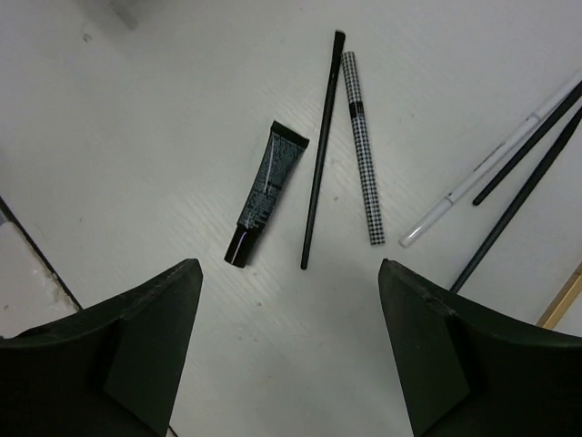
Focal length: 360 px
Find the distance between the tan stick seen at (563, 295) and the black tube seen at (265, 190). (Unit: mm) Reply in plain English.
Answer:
Roughly 191 mm in a straight line.
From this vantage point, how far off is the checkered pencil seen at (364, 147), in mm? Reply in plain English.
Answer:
I'd estimate 230 mm.
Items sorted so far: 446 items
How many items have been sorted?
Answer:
So far, 446 items have been sorted.
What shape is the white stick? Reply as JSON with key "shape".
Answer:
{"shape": "long, thin and straight"}
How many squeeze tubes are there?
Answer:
Just one
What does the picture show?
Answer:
A black squeeze tube and several thin sticks or pencils lie on a pale surface, with two dark gripper fingers at the bottom.
